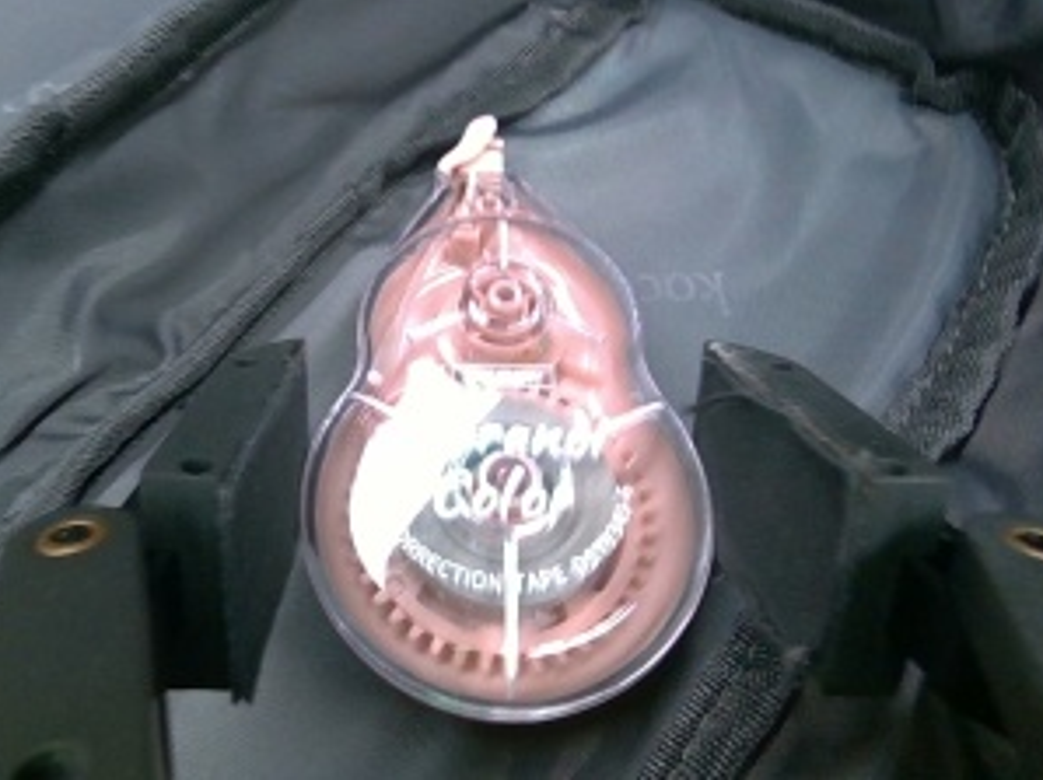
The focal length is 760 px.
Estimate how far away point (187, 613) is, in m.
0.071
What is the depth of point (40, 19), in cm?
12.5
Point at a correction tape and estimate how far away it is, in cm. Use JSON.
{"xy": [505, 505], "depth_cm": 7.8}
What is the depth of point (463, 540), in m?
0.078
